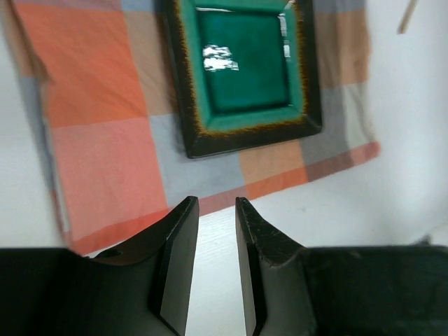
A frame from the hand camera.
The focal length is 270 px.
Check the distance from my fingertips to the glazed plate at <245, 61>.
24 cm

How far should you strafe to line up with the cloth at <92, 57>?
Left 12 cm

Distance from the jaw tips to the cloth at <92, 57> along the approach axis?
16 cm

